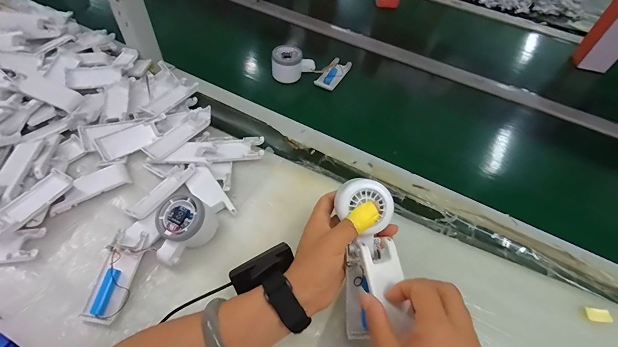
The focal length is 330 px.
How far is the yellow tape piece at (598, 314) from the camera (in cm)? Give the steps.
Endpoints: (585, 313), (612, 317)
Real size ≈ 3.3 cm
Size in pixels = √((612 - 585)² + (317 - 313)²) = 27 px
Distance = focal length × real size / size in pixels = 330 × 3.3 / 27 = 40.3 cm
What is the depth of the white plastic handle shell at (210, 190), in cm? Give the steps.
Endpoints: (200, 166), (235, 215)
Real size ≈ 8.5 cm
Size in pixels = √((235 - 200)² + (215 - 166)²) = 60 px
Distance = focal length × real size / size in pixels = 330 × 8.5 / 60 = 46.8 cm
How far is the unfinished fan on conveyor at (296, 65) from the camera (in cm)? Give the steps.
Endpoints: (272, 51), (349, 71)
Real size ≈ 16.2 cm
Size in pixels = √((349 - 272)² + (71 - 51)²) = 80 px
Distance = focal length × real size / size in pixels = 330 × 16.2 / 80 = 66.8 cm
